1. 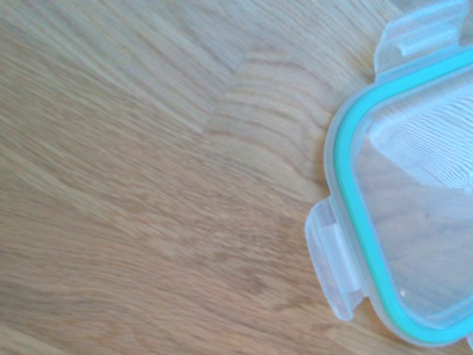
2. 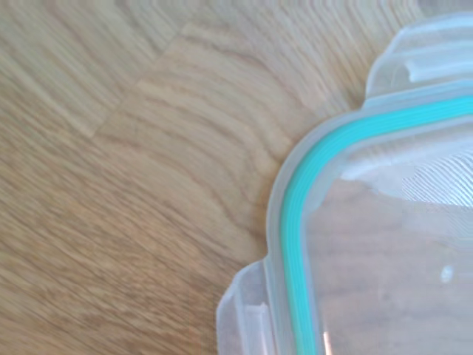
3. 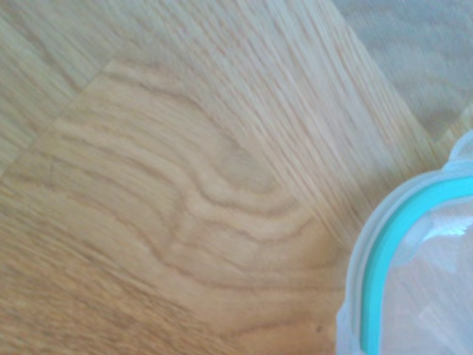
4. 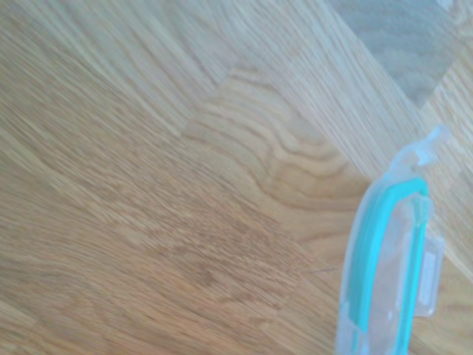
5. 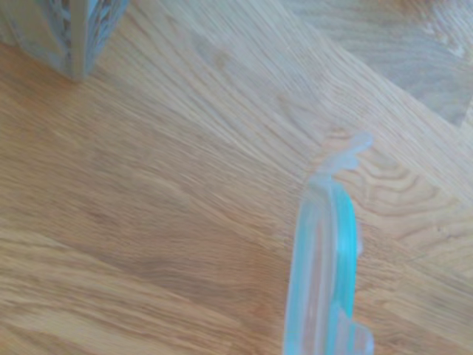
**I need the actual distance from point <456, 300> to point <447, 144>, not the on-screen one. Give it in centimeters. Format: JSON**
{"result_cm": 12.0}

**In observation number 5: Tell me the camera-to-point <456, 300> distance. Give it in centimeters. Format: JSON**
{"result_cm": 34.3}

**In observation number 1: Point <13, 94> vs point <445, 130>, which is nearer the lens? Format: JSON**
{"result": "point <13, 94>"}

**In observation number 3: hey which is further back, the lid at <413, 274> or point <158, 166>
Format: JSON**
{"result": "lid at <413, 274>"}

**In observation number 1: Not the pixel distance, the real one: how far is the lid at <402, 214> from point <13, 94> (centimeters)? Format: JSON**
{"result_cm": 17.8}

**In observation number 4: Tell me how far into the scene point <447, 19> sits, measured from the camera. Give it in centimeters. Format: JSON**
{"result_cm": 25.5}

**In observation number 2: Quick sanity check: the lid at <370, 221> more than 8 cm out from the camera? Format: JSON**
{"result": true}

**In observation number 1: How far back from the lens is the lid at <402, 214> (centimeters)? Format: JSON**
{"result_cm": 21.5}

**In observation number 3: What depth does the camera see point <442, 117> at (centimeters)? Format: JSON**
{"result_cm": 16.2}

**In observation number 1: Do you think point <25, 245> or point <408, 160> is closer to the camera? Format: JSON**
{"result": "point <25, 245>"}

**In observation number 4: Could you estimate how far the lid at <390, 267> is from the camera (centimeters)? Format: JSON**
{"result_cm": 26.2}

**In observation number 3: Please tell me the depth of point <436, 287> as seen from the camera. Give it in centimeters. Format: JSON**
{"result_cm": 17.8}

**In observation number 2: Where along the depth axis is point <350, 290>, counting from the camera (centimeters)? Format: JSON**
{"result_cm": 16.1}

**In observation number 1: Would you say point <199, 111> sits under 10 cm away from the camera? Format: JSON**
{"result": false}

